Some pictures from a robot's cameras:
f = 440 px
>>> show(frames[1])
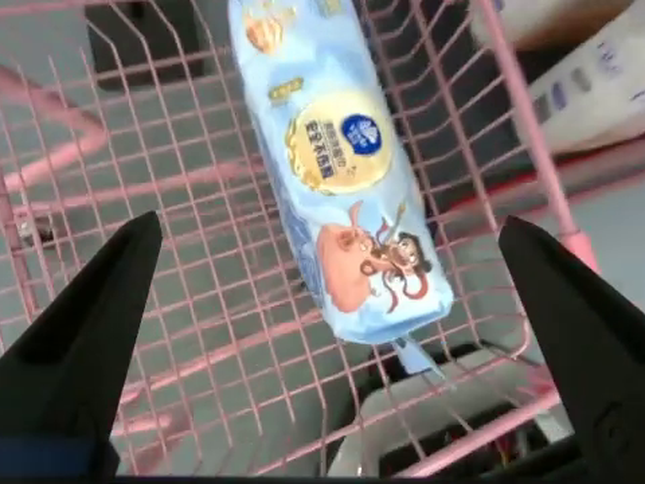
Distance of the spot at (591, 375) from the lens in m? 0.089 meters.
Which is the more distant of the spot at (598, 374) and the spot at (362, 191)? The spot at (362, 191).
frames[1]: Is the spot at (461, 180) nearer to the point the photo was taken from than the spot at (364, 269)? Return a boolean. False
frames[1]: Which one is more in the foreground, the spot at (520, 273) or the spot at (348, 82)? The spot at (520, 273).
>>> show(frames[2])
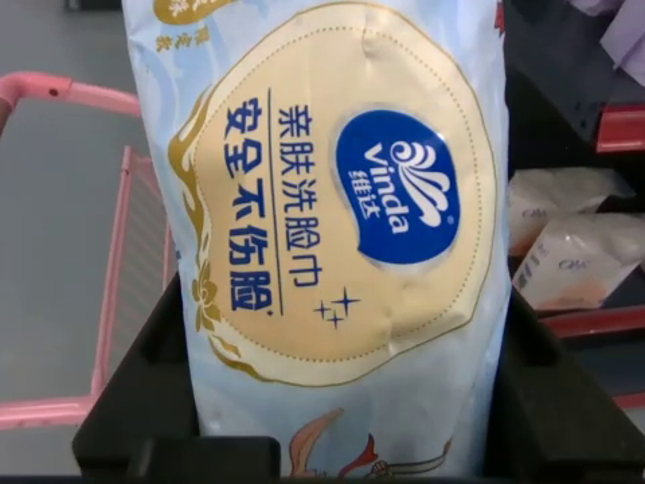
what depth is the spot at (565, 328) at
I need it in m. 0.749 meters.
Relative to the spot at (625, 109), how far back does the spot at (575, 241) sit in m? 0.231 meters.
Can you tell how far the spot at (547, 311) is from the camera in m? 0.743 meters.
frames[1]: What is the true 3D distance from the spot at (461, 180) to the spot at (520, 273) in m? 0.339 meters.
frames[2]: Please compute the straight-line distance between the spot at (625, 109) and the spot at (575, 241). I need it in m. 0.273 meters.
